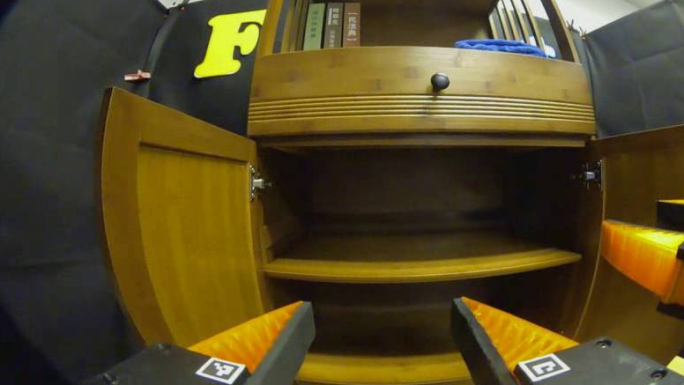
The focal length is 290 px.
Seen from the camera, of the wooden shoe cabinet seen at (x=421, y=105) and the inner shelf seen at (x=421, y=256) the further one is the inner shelf.
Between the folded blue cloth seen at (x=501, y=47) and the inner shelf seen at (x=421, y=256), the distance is 18.8 inches.
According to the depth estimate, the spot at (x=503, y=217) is 26.6 inches from the camera.
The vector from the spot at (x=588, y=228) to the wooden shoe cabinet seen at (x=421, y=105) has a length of 14.1 inches.
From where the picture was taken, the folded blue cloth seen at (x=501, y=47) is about 15.9 inches away.
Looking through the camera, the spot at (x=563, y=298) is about 15.0 inches away.
